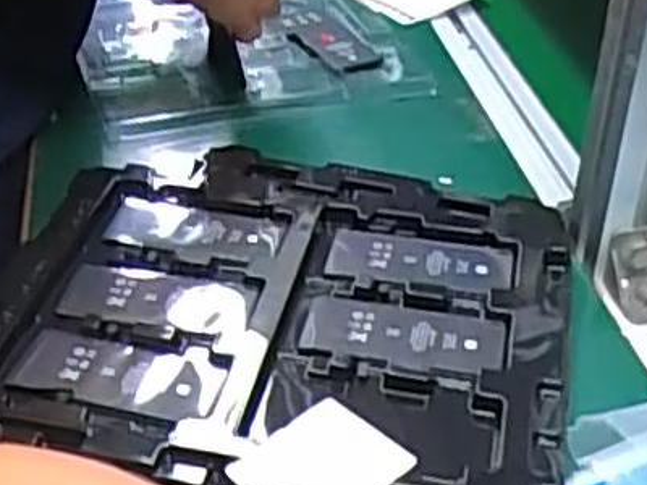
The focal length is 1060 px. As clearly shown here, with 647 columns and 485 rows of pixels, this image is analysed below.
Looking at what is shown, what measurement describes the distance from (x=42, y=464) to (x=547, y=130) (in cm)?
53.3

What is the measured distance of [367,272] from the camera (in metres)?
0.529

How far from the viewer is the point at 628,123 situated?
0.513 m

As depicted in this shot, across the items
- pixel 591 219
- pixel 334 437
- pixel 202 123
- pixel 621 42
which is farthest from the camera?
pixel 202 123

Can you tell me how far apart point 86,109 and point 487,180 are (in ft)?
0.856

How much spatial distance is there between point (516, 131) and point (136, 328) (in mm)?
391

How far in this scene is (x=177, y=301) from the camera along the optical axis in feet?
1.659

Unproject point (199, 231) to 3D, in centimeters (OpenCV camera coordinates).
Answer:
(-6.6, -0.6, 56.3)

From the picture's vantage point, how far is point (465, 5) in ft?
2.658

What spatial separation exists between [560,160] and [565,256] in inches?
10.32

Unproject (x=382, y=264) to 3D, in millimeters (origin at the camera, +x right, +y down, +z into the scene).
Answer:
(30, 11, 537)

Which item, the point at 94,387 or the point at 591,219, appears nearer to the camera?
the point at 94,387

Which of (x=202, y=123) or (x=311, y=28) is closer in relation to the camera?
(x=202, y=123)

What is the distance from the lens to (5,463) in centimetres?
33.0

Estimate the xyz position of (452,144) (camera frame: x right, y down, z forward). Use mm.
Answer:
(79, -60, 654)

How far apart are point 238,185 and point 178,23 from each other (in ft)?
0.838

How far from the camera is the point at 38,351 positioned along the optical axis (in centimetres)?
48.3

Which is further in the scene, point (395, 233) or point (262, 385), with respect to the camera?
point (395, 233)

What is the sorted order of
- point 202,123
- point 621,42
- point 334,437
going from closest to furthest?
1. point 334,437
2. point 621,42
3. point 202,123

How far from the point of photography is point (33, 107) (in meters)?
0.623

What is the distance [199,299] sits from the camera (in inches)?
20.03

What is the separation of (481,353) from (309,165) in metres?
0.183

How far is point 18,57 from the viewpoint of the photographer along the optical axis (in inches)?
22.75
